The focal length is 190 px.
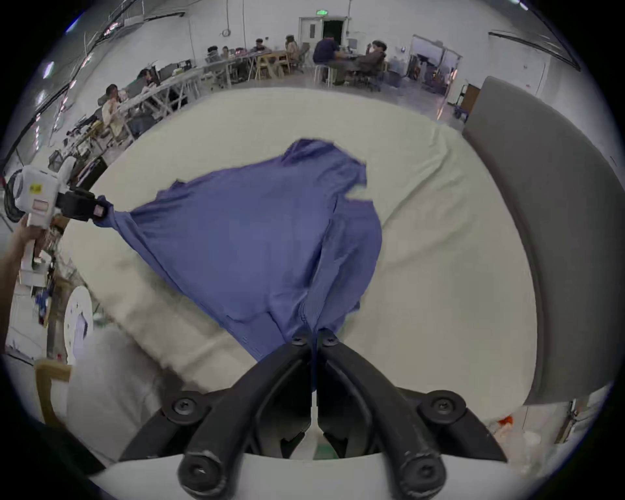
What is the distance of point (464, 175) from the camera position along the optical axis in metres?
0.49

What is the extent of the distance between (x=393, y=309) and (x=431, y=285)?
0.320 ft

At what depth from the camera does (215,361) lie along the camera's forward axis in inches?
8.97

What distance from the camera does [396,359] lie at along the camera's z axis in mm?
242

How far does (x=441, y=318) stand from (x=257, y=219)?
1.191 feet

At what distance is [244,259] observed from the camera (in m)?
0.22

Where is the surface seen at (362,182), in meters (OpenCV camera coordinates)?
(0.120, -0.163, 0.414)

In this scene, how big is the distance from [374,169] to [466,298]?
0.38 meters

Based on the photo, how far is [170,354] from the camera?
8.81 inches

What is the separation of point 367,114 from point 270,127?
459 mm

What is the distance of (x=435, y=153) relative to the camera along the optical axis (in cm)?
54.8

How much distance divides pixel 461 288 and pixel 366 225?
247 millimetres

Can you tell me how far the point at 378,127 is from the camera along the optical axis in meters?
0.61

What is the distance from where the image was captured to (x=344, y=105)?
727 mm

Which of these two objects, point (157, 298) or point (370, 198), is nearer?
point (157, 298)

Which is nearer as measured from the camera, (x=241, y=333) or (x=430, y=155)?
(x=241, y=333)

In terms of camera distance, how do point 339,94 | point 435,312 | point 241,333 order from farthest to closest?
1. point 339,94
2. point 435,312
3. point 241,333

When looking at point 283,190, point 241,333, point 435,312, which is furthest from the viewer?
point 283,190

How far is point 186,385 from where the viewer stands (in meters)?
0.20

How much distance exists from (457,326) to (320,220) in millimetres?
324

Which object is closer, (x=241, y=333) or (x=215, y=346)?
(x=241, y=333)

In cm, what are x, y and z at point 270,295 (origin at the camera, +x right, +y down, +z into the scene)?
(-4.7, 5.0, 19.8)

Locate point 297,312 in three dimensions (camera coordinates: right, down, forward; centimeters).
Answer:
(-1.5, 6.4, 18.3)
